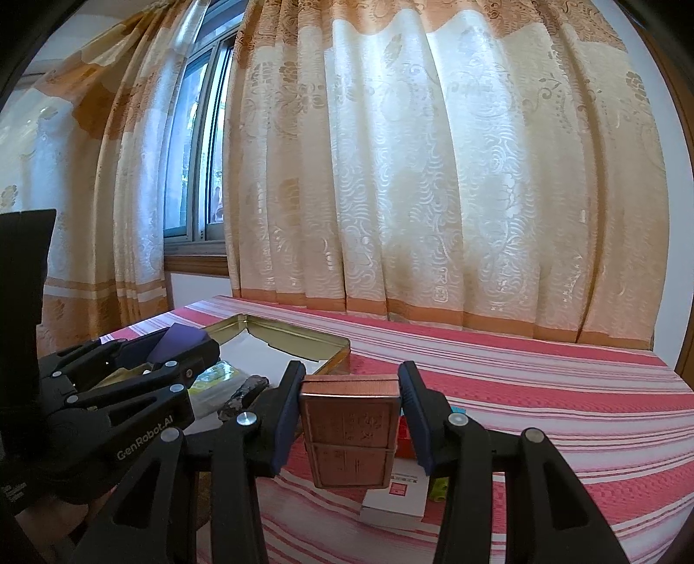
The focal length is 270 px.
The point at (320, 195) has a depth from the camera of 20.0 in.
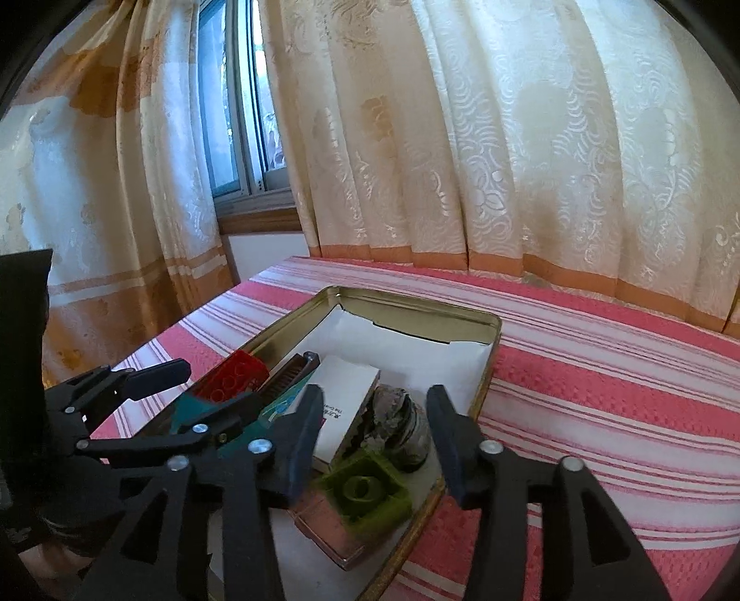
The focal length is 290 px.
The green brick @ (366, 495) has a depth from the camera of 4.3 in.
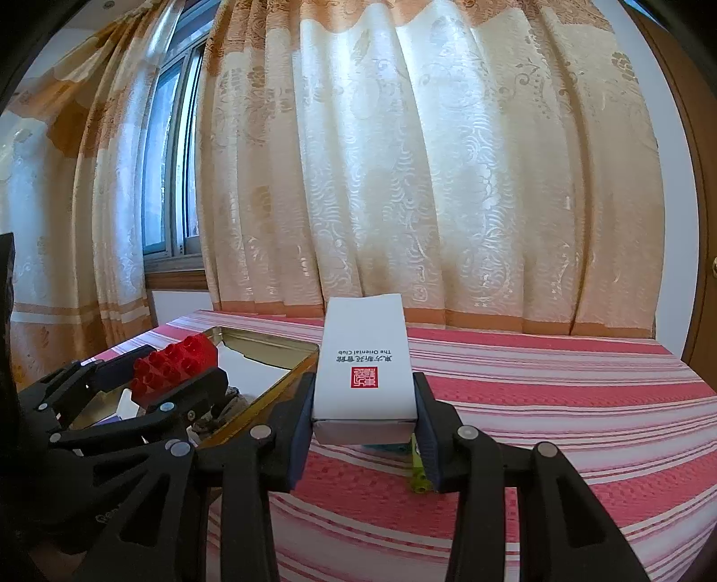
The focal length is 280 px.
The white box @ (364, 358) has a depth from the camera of 4.7 in.
